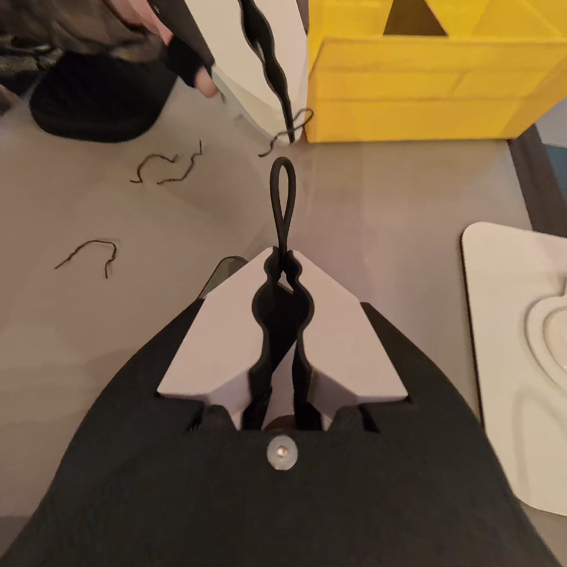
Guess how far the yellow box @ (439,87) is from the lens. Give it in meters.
0.238 m, roughly.

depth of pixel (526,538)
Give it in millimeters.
That's 44 mm.

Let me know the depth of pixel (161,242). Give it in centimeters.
Pixel (161,242) sits about 22.6 cm away.

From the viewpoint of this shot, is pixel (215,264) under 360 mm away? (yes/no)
Yes.

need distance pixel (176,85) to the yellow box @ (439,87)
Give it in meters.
0.299 m or so.

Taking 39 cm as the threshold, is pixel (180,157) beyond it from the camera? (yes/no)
No.

